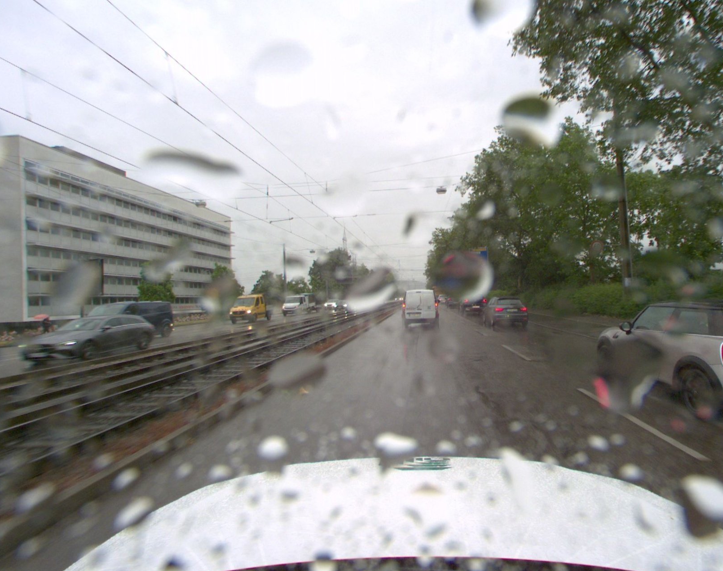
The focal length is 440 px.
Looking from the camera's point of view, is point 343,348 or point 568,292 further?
point 568,292

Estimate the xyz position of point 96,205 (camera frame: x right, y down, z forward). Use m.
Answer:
(-42.47, -12.76, 76.63)

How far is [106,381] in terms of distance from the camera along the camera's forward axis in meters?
10.4

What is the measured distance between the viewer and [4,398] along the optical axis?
9.61 m

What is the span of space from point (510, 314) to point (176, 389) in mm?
14155

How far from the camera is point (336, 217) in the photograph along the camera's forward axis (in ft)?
72.6

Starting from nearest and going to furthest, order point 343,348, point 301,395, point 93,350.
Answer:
point 301,395
point 343,348
point 93,350

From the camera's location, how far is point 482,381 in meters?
7.44

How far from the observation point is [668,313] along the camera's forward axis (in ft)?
19.3

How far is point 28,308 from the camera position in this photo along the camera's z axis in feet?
210

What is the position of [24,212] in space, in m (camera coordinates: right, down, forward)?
(-44.77, -9.64, 64.54)

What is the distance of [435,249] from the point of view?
7239 cm

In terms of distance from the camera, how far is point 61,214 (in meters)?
70.3

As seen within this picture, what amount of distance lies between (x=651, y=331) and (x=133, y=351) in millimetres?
16998

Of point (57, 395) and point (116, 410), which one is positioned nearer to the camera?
point (116, 410)

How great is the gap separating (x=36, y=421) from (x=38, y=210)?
72.0 m

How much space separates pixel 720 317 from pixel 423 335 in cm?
1489

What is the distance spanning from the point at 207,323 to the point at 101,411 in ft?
129

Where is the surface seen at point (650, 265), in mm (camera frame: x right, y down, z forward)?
(19019, -1264, 26542)

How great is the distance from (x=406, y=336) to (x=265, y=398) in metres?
13.1

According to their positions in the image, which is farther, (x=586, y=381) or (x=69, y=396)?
(x=69, y=396)

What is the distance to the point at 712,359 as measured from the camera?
4543 millimetres

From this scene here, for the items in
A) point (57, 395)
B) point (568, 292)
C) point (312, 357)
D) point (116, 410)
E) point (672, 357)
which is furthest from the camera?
point (568, 292)
